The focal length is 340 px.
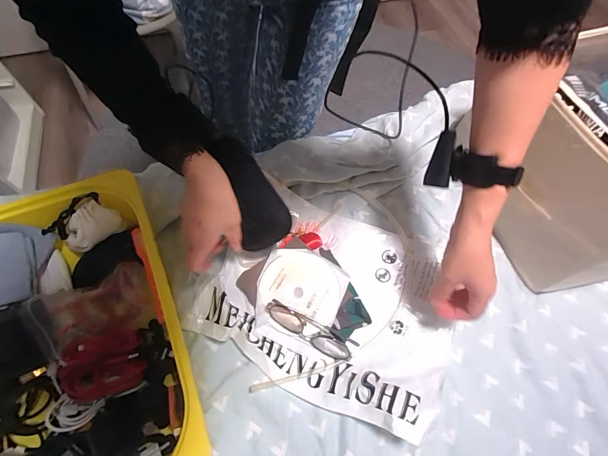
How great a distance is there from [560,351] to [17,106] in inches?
71.91

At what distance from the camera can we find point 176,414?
0.41 meters

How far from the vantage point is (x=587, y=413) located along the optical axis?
0.49 meters

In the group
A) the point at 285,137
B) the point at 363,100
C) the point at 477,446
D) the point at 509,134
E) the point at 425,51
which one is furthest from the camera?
the point at 425,51

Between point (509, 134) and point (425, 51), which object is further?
point (425, 51)

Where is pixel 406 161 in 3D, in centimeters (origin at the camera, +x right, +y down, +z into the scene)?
(19.0, -12.6, 62.4)

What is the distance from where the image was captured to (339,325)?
0.49m

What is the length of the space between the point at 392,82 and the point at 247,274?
1399 mm

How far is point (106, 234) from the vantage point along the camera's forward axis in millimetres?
504

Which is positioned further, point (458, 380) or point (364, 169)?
point (364, 169)

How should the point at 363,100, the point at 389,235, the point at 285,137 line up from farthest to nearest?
the point at 363,100, the point at 285,137, the point at 389,235

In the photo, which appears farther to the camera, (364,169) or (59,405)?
(364,169)

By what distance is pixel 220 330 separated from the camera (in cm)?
46.6

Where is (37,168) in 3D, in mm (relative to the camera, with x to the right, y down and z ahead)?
(-1034, -233, 1258)

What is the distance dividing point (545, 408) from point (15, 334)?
69.6cm

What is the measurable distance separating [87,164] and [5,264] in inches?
39.58

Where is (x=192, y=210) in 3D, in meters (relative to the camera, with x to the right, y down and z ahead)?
(-0.135, -0.022, 0.401)

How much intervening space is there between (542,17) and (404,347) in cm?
41.0

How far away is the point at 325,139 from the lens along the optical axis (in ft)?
2.10

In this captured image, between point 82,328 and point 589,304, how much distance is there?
0.75 m

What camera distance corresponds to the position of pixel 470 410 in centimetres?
47.2

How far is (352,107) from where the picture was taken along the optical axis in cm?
151.7

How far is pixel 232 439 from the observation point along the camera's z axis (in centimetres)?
44.2
